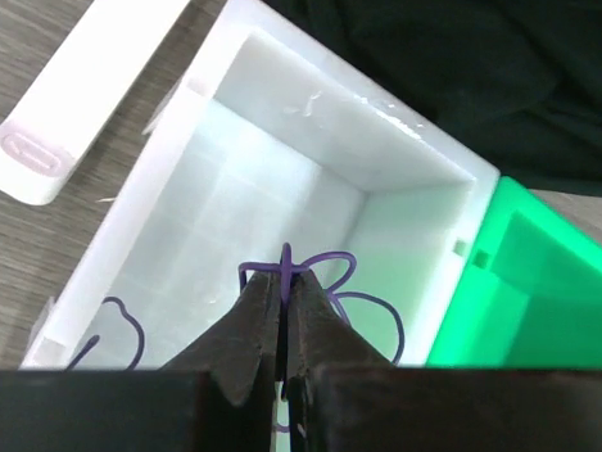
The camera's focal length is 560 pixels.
sensor-to-spot at (x=17, y=270) distance (cm)	21.8
the spot at (x=17, y=270) to the spot at (x=502, y=294) straight line (cm)	24.5
camera depth of the spot at (x=428, y=347) (cm)	20.1
the spot at (x=77, y=157) depth from viewpoint (cm)	20.7
lens-to-spot at (x=525, y=308) distance (cm)	31.8
